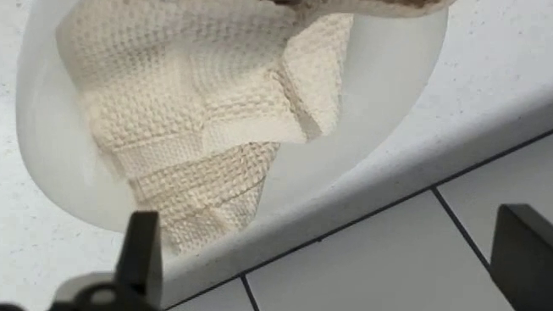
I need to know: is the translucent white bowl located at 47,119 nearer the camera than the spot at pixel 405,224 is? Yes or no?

Yes

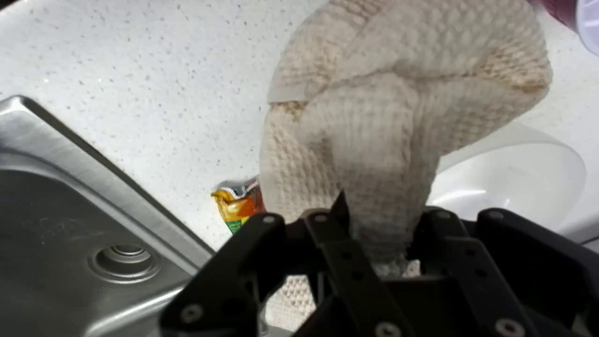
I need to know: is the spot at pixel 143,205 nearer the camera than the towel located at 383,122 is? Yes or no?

No

